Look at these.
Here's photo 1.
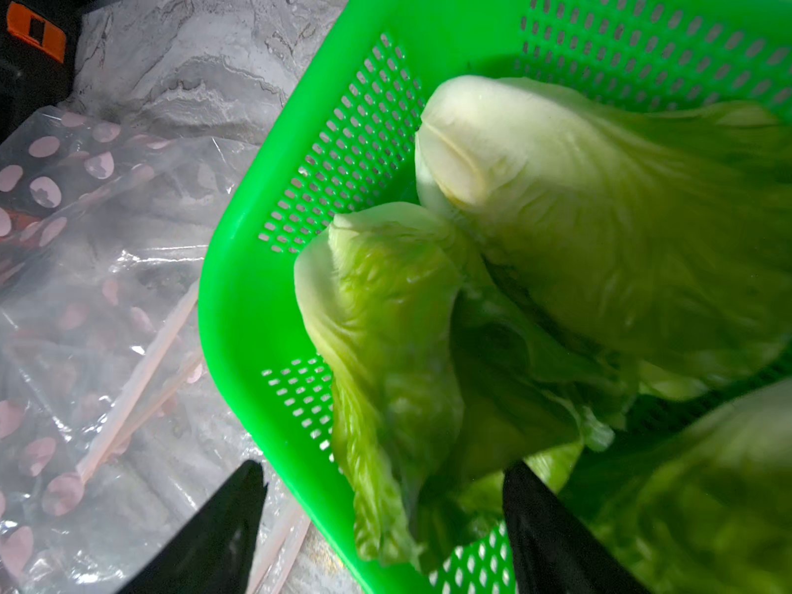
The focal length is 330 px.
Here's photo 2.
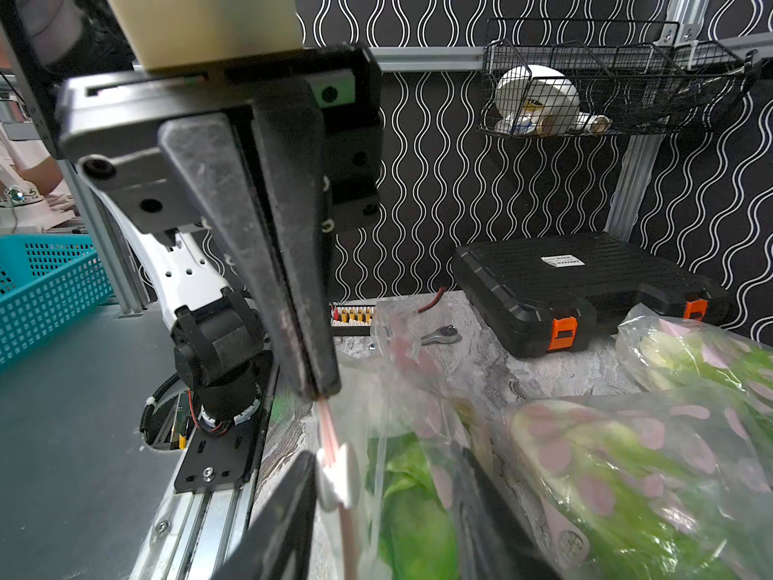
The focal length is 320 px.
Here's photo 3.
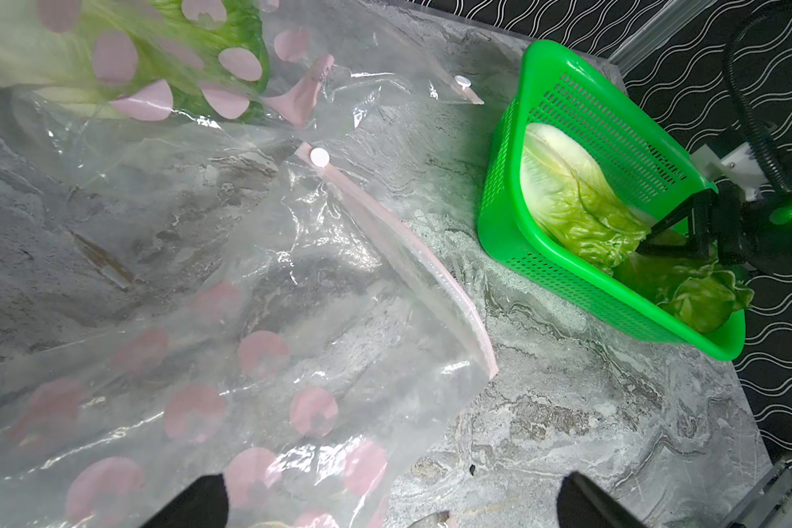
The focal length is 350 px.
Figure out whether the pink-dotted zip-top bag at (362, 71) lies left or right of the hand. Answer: Left.
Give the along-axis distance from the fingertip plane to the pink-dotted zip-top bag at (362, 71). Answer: Around 8.7 inches.
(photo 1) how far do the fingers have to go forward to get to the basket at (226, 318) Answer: Around 3.6 inches.
